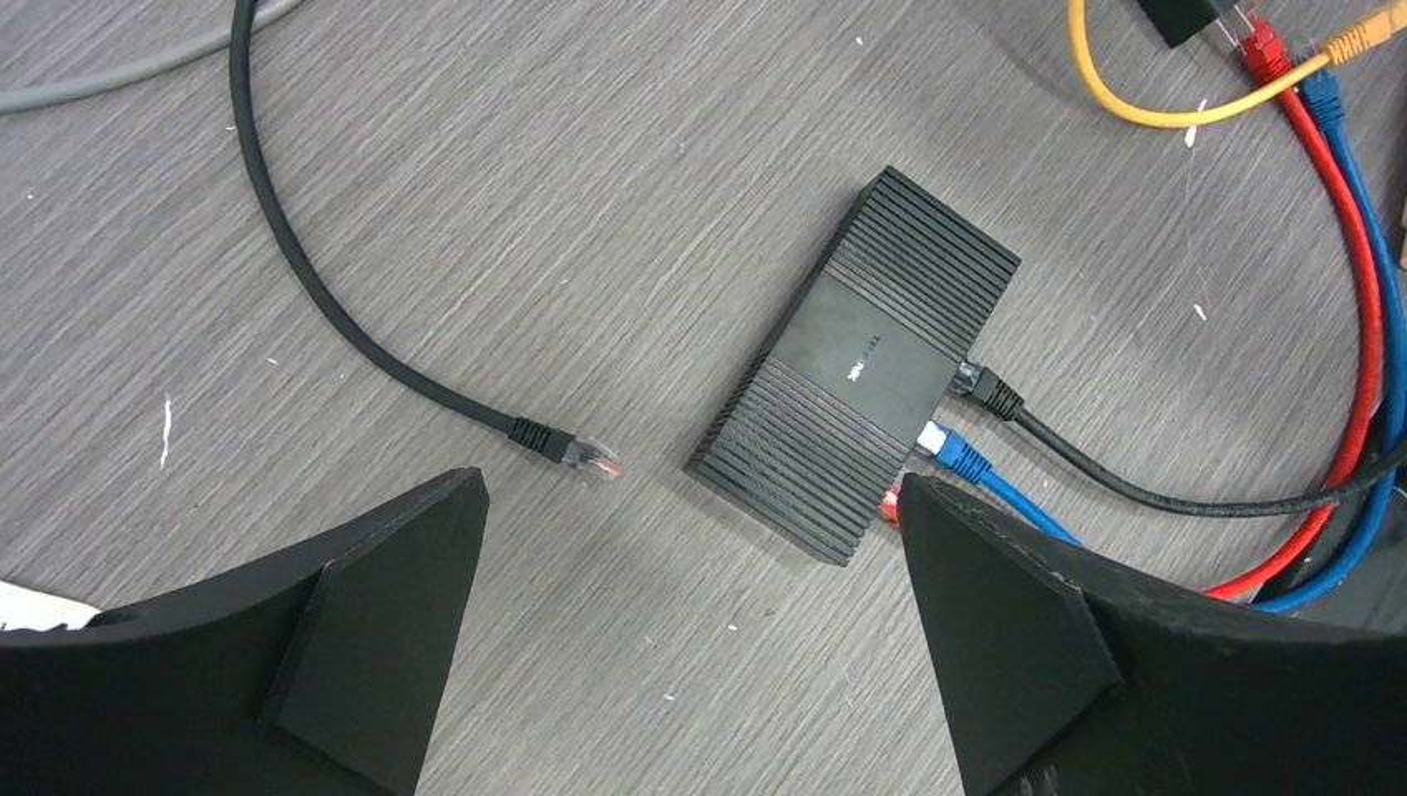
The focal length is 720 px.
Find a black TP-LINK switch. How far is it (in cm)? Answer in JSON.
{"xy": [833, 402], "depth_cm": 26.1}
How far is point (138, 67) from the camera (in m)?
0.26
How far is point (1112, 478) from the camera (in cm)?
29.1
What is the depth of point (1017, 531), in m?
0.11
